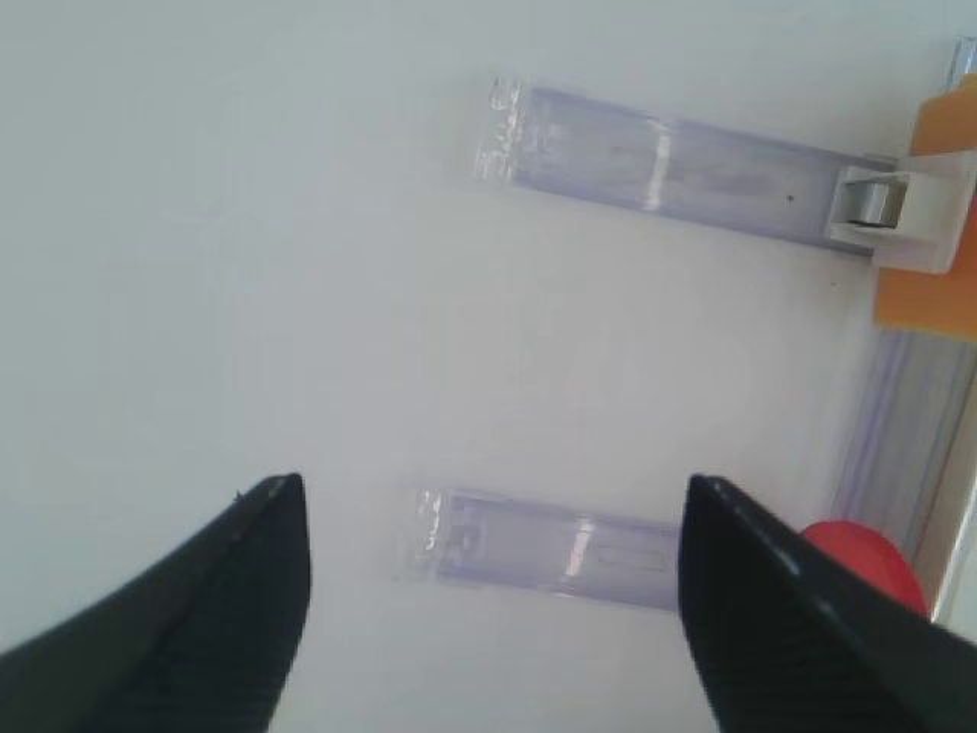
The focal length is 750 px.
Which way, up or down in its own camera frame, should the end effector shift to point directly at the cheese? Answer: Up, as the camera sees it.
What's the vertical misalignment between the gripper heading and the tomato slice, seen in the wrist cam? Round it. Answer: Go 9 cm down.
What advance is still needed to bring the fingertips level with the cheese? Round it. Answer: About 13 cm along the axis.
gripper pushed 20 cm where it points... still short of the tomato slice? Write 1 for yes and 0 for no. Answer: 0
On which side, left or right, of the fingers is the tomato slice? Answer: Pretty sure it's right.
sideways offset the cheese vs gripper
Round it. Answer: Roughly 14 cm right.
